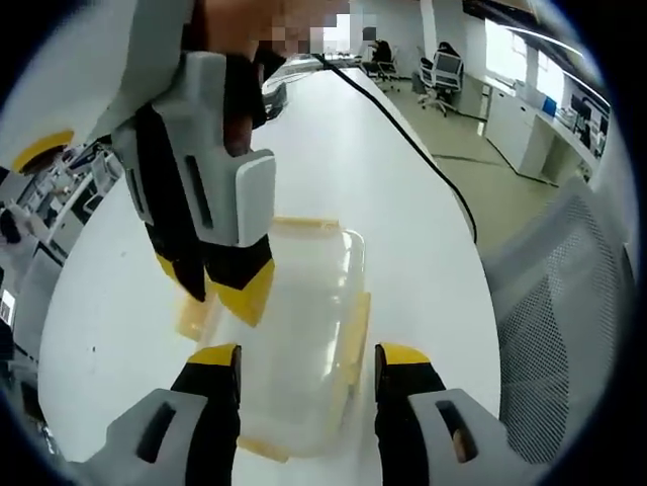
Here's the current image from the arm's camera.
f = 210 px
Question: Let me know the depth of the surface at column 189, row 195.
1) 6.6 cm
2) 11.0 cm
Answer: 1

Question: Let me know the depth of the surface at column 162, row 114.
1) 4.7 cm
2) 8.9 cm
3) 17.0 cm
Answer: 1

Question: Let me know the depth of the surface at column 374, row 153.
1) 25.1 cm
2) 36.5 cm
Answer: 2

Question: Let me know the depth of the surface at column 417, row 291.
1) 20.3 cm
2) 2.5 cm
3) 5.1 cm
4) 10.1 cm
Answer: 1

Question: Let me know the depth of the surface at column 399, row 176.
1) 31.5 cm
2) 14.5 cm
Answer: 1

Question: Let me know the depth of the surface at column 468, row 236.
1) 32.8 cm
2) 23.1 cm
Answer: 2

